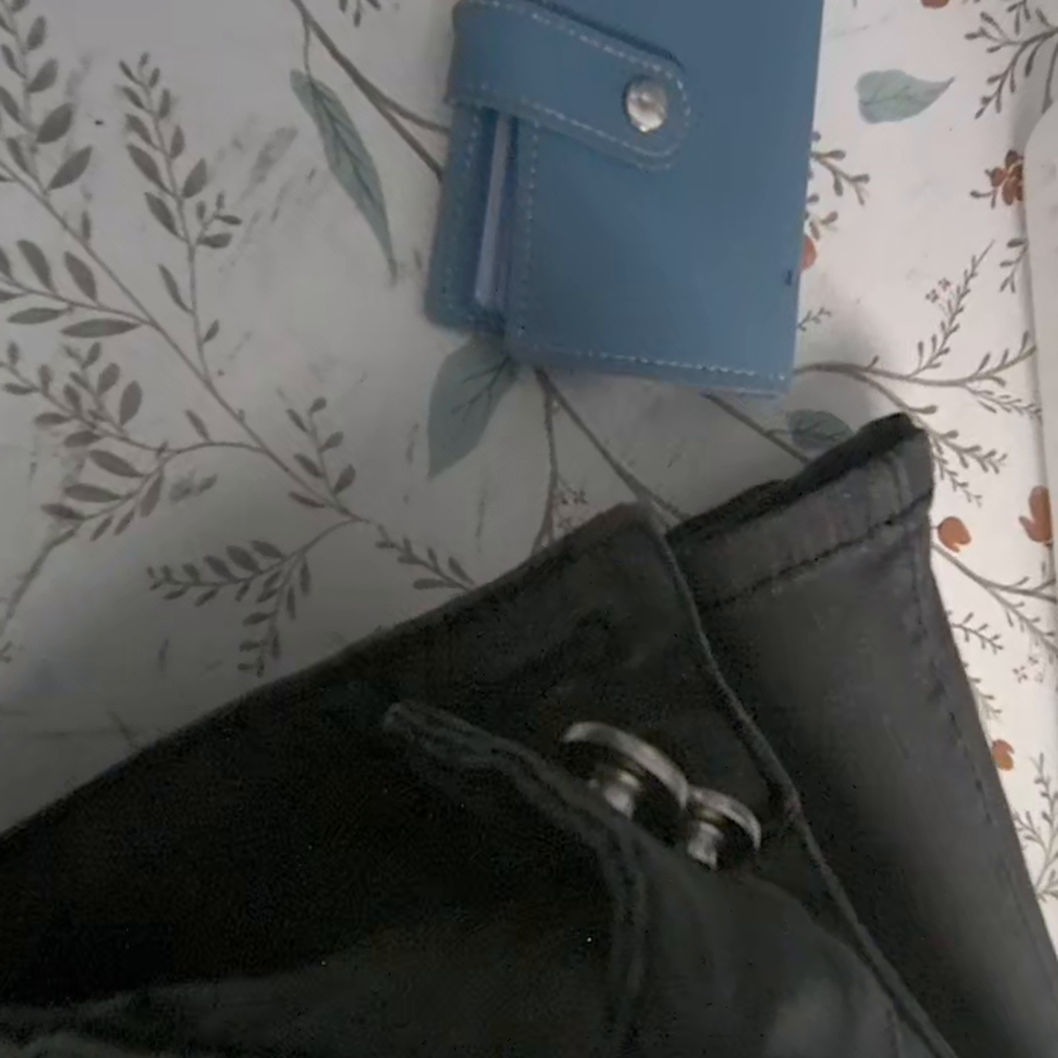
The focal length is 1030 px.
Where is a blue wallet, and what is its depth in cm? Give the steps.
Pixel: (616, 255)
Edge pixels: (451, 79), (811, 116)
Span in pixels = √((811 - 451)² + (116 - 79)²) = 362 px
Real span ≈ 8.0 cm
Distance from the camera = focal length · real span / span in pixels = 1030 · 8.0 / 362 = 22.8 cm
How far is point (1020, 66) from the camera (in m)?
0.280
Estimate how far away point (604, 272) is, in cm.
21.4
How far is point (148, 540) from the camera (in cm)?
19.9
